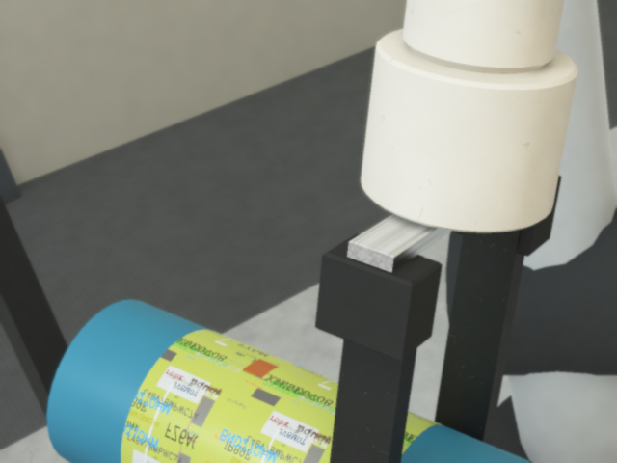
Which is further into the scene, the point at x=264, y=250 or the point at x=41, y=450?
the point at x=264, y=250

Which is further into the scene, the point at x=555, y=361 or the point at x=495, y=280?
the point at x=555, y=361

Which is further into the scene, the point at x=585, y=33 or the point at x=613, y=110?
the point at x=613, y=110

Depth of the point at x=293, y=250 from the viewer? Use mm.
2899 mm

